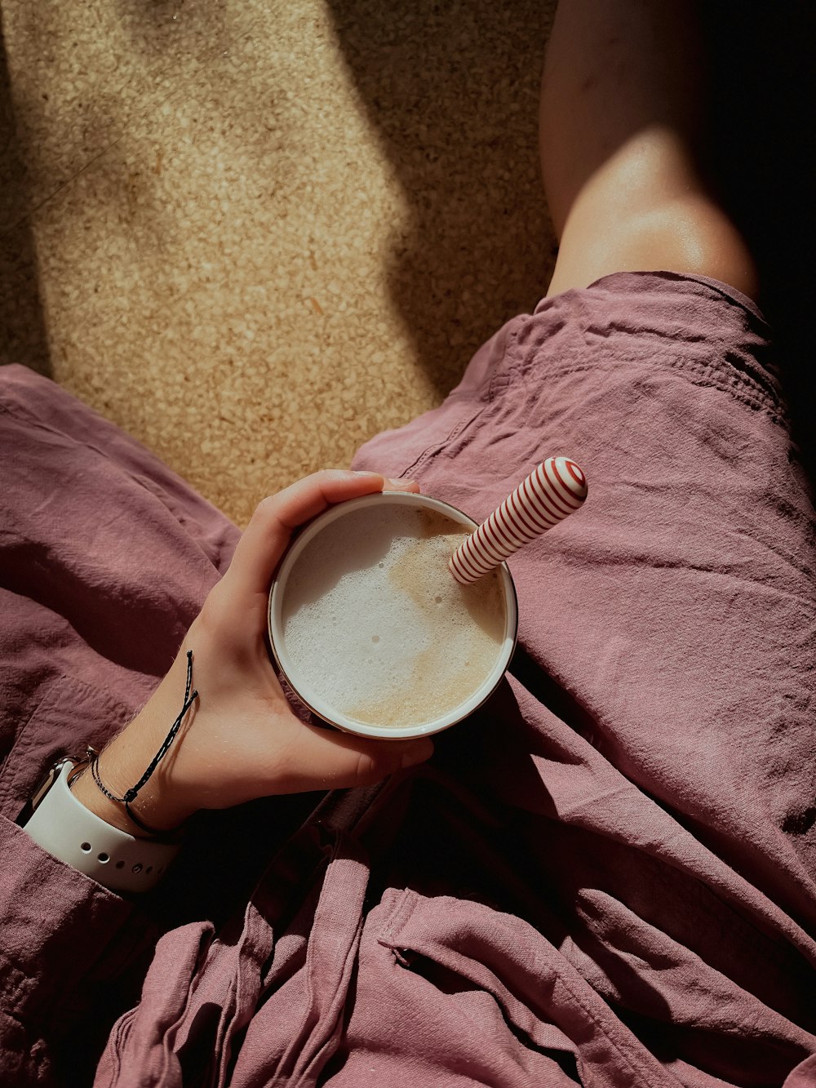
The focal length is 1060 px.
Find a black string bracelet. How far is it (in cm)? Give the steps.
Location: (153, 763)
Edges: (126, 810), (191, 650)
Size in the image = sqrt((191 - 126)^2 + (810 - 650)^2) = 173 px
Physical size ≈ 6.3 cm
Depth = focal length * physical size / size in the image = 1060 * 6.3 / 173 = 38.6 cm
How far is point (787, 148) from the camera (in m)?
0.548
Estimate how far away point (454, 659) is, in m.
0.360
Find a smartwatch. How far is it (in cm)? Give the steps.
Location: (91, 835)
Edges: (33, 793), (155, 882)
Size in the image = sqrt((155 - 33)^2 + (882 - 793)^2) = 151 px
Physical size ≈ 5.8 cm
Depth = focal length * physical size / size in the image = 1060 * 5.8 / 151 = 40.7 cm
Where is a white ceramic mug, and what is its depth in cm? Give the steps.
Location: (358, 525)
Edges: (306, 526), (465, 716)
Size in the image = sqrt((465 - 306)^2 + (716 - 526)^2) = 248 px
Physical size ≈ 8.2 cm
Depth = focal length * physical size / size in the image = 1060 * 8.2 / 248 = 35.0 cm
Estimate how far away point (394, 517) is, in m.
0.366
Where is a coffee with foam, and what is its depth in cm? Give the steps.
Location: (390, 619)
Edges: (309, 541), (472, 695)
Size in the image = sqrt((472 - 309)^2 + (695 - 541)^2) = 224 px
Physical size ≈ 7.6 cm
Depth = focal length * physical size / size in the image = 1060 * 7.6 / 224 = 36.0 cm
